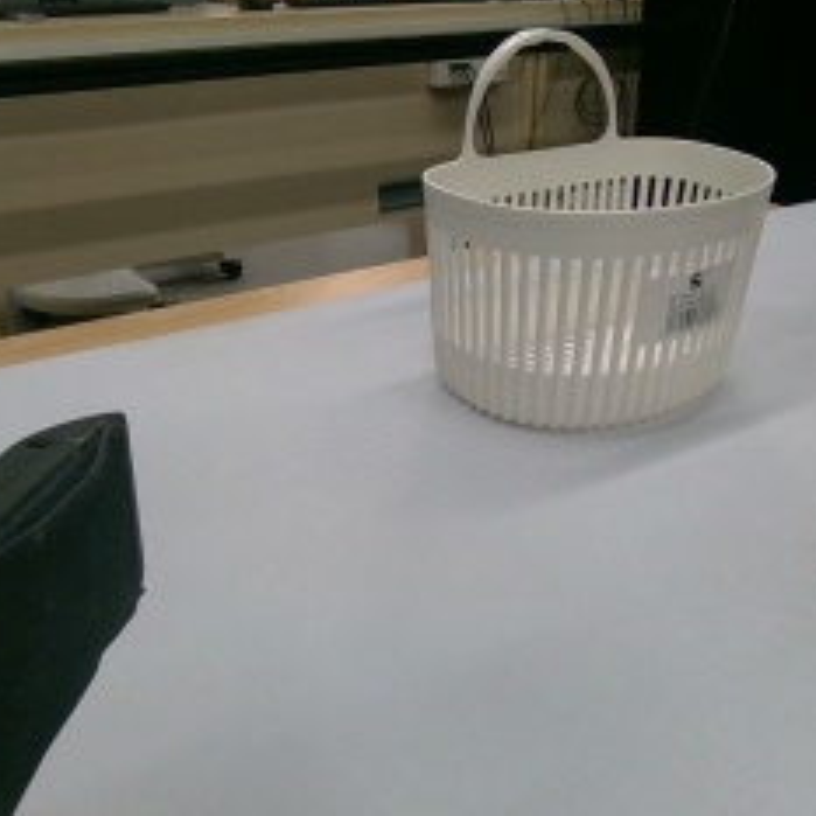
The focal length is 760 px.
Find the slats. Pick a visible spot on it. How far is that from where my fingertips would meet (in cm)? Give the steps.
Where the fingertips would meet: pixel (472, 446), depth ≈ 11.4 cm
Slats: pixel (597, 274), depth ≈ 29.8 cm
Forward = object depth - fingertip depth = 29.8 - 11.4 = 18.4 cm
Right of the fingertips ≈ 6.5 cm
Down from the fingertips ≈ -5.5 cm
Total distance = sqrt(forward^2 + right^2 + down^2) = sqrt(18.4^2 + 6.5^2 + (-5.5)^2) = 20.3 cm
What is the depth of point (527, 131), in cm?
173.9
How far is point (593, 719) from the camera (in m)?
0.209
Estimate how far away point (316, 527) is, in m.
0.285
